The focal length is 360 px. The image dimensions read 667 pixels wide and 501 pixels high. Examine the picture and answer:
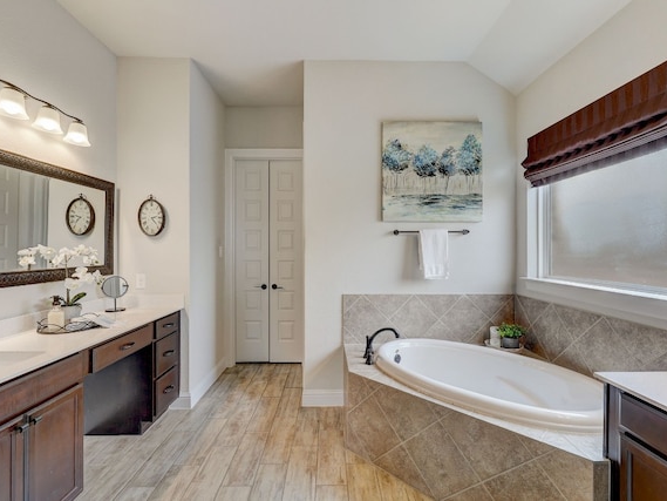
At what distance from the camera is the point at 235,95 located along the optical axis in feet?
11.8

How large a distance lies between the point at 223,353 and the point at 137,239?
1506 millimetres

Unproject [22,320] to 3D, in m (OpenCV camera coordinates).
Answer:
(-1.72, 0.39, 1.95)

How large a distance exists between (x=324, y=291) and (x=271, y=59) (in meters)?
1.96

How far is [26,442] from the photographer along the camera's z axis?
4.57ft

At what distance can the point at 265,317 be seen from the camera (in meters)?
3.94

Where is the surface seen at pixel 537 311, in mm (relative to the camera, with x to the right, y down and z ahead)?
(1510, 452, 2641)

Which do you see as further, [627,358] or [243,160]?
[243,160]

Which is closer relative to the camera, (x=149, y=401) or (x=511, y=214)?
(x=149, y=401)

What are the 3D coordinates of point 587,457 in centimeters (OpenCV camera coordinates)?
(96, 78, 135)

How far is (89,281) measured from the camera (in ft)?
7.25

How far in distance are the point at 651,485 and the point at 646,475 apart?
0.08 feet

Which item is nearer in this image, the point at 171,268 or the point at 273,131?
the point at 171,268

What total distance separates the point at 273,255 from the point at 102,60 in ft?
7.32

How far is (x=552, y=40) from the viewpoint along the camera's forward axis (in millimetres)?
2316

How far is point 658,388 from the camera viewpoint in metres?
1.21

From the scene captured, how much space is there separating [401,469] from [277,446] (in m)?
0.82

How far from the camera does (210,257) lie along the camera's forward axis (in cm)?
338

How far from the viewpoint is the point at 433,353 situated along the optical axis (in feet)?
8.97

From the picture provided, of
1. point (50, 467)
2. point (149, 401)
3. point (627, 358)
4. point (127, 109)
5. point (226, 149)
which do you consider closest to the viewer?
point (50, 467)

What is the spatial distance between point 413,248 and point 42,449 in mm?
2521

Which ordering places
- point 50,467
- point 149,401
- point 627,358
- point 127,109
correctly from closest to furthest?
point 50,467, point 627,358, point 149,401, point 127,109

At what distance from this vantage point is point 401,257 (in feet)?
9.65
